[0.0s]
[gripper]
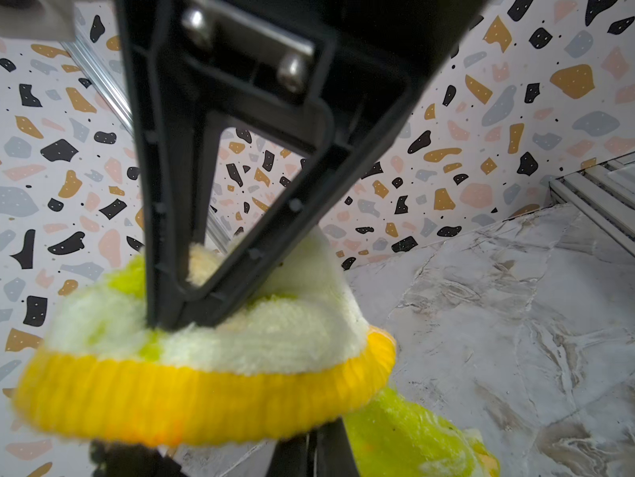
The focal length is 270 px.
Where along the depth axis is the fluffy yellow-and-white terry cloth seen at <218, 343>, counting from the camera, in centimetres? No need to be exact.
about 6cm
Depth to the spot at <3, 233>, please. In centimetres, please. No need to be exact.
about 39cm
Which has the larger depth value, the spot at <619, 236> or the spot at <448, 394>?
the spot at <619, 236>
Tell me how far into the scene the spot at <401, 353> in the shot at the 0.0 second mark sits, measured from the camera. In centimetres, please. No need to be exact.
about 40cm
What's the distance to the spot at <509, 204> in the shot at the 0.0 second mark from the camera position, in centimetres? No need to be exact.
about 57cm
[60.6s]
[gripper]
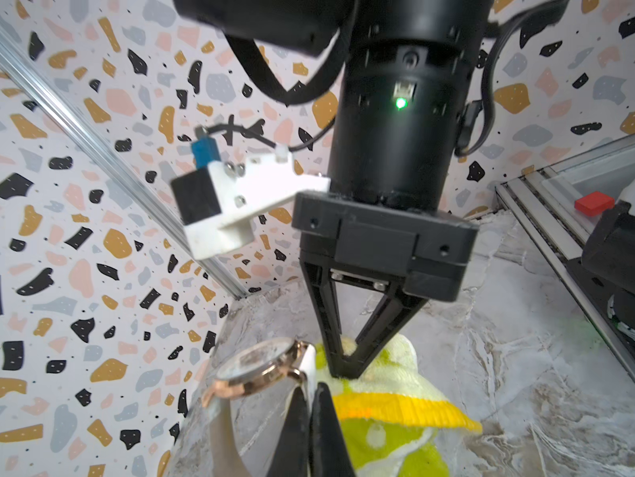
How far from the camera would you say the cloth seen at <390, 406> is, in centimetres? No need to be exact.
about 14cm
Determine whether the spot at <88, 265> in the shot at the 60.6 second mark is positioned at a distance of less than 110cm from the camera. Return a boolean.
true
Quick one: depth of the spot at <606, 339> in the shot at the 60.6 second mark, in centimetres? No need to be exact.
about 32cm
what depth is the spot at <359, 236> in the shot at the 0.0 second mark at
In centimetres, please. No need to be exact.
about 68cm
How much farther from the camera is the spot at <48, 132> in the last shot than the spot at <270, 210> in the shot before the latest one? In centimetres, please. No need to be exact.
47cm
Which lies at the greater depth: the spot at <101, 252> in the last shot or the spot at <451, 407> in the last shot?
the spot at <101, 252> in the last shot
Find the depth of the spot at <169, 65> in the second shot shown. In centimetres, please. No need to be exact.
about 50cm
